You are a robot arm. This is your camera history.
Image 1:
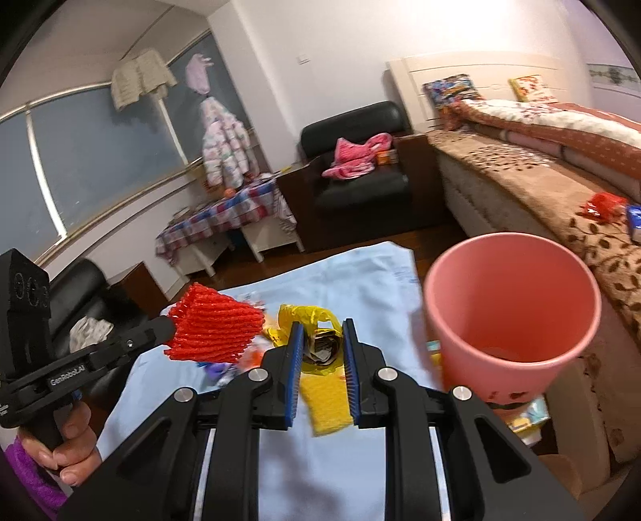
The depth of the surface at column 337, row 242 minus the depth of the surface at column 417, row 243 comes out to 0.26 metres.
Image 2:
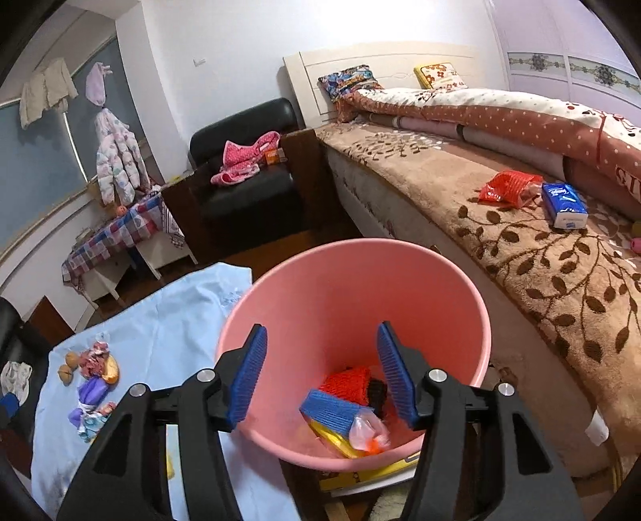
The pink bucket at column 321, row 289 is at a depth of 0.29 metres.
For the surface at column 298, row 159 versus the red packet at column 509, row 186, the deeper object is the surface at column 298, row 159.
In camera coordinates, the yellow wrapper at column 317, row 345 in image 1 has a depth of 0.12 metres.
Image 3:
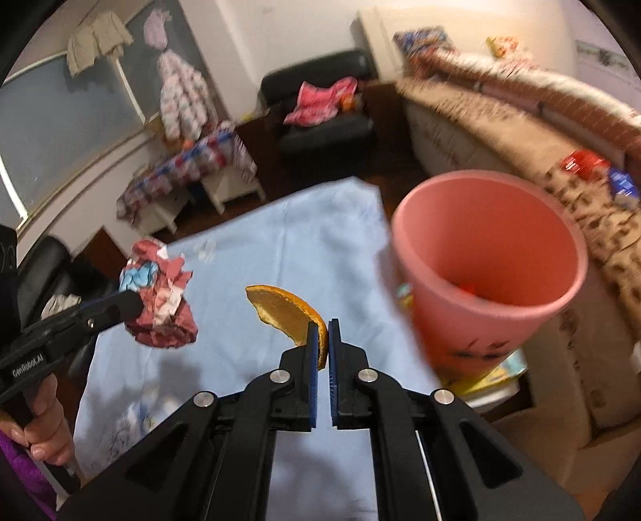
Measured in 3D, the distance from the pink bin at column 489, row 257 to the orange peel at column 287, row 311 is 0.33 metres.
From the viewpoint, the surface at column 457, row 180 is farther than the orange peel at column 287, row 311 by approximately 0.14 metres.
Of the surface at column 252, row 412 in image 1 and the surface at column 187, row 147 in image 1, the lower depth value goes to the surface at column 252, row 412 in image 1.
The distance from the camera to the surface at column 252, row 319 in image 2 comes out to 0.24 metres.
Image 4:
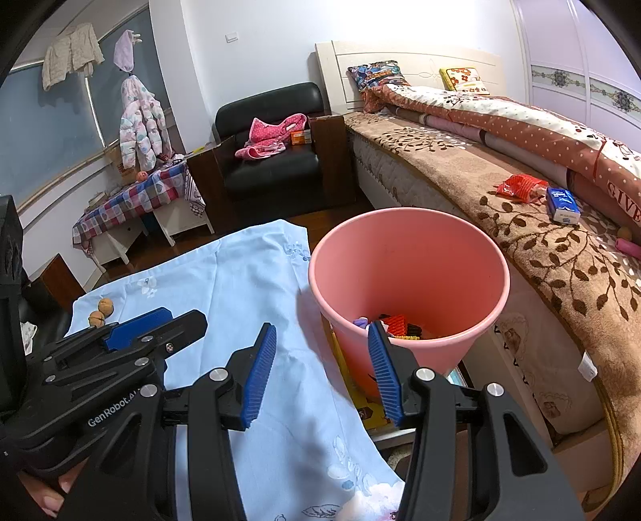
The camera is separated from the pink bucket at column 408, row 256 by 0.36 metres.
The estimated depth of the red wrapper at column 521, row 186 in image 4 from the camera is 0.31 metres.
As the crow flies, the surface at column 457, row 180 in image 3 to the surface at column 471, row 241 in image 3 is 0.10 metres.
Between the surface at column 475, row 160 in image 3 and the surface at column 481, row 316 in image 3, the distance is 0.59 metres.
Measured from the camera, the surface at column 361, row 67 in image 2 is 1.34 metres away.
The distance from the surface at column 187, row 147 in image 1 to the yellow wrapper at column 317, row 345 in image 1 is 2.80 metres.
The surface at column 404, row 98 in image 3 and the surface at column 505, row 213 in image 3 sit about 1.08 metres from each other.
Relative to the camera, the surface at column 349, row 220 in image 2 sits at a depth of 1.37 metres.
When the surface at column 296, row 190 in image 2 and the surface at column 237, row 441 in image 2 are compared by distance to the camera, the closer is the surface at column 237, row 441 in image 2.
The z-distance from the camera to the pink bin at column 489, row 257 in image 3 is 0.31 metres.
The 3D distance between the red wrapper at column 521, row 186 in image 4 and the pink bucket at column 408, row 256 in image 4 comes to 0.26 metres.
